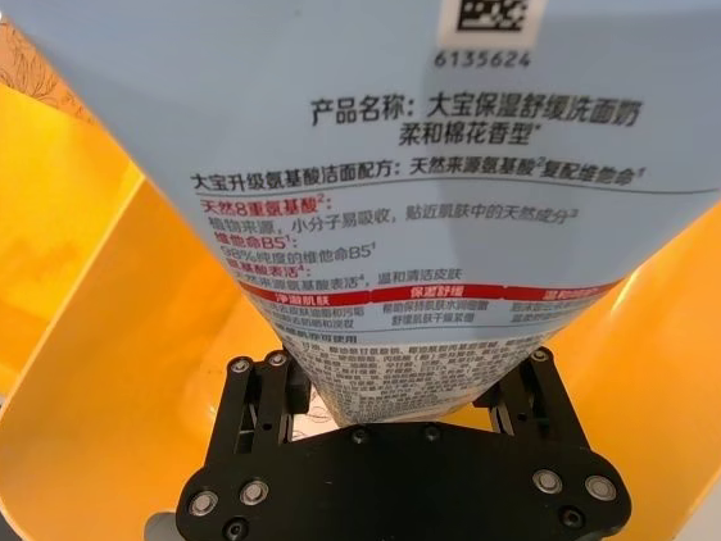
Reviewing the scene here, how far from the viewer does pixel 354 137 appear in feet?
0.19

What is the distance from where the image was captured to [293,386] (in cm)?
14.7

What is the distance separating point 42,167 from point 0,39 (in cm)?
12.1

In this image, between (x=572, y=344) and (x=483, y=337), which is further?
(x=572, y=344)

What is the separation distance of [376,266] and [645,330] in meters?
0.21

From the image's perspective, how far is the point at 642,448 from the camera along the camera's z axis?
189 mm

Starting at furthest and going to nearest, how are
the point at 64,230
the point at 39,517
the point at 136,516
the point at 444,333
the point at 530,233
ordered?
the point at 64,230 → the point at 136,516 → the point at 39,517 → the point at 444,333 → the point at 530,233

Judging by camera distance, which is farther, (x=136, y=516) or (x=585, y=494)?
(x=136, y=516)

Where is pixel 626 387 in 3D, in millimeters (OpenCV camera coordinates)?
(121, 53, 226)

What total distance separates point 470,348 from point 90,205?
0.29 metres

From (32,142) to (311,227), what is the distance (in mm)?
325

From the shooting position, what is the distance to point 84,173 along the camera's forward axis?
1.019 ft

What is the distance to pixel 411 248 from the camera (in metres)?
0.07

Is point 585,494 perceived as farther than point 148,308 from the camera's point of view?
No

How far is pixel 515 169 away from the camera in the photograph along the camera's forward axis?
0.206ft

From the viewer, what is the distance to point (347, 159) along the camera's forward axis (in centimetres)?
6.1

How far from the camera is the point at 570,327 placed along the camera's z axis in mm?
264

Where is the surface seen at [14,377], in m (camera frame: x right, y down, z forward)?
(-0.160, 0.050, 0.234)

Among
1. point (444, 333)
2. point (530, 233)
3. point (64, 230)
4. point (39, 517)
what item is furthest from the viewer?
point (64, 230)

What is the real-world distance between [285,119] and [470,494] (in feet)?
0.28

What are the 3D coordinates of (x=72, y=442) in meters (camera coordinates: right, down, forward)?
(-0.116, 0.070, 0.204)

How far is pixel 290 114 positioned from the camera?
5.6 cm
